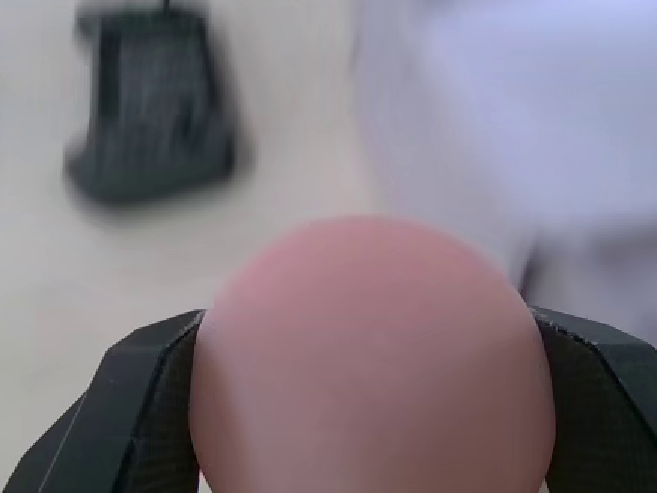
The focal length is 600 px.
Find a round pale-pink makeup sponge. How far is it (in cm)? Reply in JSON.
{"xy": [372, 412], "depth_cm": 7.7}
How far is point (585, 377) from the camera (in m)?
0.07
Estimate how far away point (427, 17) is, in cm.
23.2
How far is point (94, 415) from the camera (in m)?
0.06
